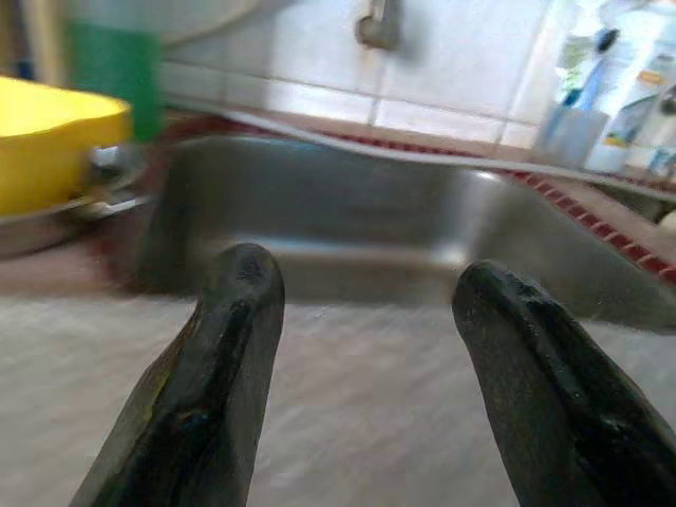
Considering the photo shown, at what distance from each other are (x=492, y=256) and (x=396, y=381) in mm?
426

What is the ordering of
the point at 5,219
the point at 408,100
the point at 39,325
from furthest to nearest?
the point at 408,100 > the point at 5,219 > the point at 39,325

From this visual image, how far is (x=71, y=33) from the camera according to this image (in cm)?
31.0

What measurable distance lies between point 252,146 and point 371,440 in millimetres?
389

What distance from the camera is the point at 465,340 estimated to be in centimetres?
10.3

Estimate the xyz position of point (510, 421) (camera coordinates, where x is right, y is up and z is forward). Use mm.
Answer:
(31, -31, 78)

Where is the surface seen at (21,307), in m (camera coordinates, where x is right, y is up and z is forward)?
(-0.114, -0.019, 0.151)

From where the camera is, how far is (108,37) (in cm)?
30.8

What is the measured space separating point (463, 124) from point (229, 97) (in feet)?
1.038

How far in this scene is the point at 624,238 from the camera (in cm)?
39.6

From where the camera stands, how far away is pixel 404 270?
558 millimetres

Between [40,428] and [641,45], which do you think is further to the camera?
[641,45]

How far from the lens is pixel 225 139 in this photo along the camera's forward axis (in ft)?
1.471

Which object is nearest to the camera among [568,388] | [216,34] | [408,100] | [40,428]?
[568,388]

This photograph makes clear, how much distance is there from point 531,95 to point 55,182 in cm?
59.4

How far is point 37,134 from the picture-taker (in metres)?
0.183

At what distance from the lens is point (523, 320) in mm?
78

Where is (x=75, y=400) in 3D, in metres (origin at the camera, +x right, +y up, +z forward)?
(-0.078, -0.043, 0.124)

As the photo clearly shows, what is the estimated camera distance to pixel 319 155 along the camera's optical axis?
483mm

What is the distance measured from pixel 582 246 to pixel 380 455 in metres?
0.378

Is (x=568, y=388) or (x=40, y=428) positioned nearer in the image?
(x=568, y=388)

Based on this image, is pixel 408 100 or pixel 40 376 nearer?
pixel 40 376

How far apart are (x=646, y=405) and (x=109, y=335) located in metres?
0.152
